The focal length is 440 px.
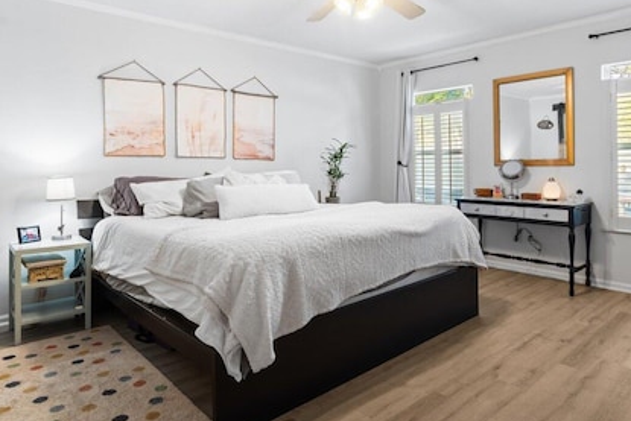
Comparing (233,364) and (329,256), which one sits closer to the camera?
(233,364)

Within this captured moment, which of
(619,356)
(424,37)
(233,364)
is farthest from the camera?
(424,37)

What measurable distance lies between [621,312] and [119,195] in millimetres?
4261

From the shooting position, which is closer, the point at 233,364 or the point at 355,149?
the point at 233,364

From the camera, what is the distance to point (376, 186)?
6425 mm

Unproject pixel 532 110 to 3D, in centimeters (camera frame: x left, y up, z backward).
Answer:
(-239, 111, -477)

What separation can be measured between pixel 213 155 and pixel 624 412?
12.5ft

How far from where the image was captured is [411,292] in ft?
9.71

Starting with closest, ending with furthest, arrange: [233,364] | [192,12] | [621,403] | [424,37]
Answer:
[233,364]
[621,403]
[192,12]
[424,37]

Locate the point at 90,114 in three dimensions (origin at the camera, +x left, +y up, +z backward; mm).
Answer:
(1973, 850, -3822)

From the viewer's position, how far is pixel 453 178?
18.0 ft

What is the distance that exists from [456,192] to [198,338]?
4.13 metres

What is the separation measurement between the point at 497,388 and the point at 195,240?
184 cm

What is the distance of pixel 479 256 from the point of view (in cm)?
350

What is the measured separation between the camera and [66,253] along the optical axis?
3.68 metres

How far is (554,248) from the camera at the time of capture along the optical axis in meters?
4.73

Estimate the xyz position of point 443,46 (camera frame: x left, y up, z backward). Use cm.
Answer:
(-156, 201, -524)

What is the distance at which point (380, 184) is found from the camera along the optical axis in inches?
253

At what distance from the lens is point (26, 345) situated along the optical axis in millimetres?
3155

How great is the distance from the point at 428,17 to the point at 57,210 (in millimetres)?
3795

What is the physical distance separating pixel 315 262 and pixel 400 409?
2.79 feet

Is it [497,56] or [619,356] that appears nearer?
[619,356]

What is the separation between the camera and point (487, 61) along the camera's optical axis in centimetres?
503
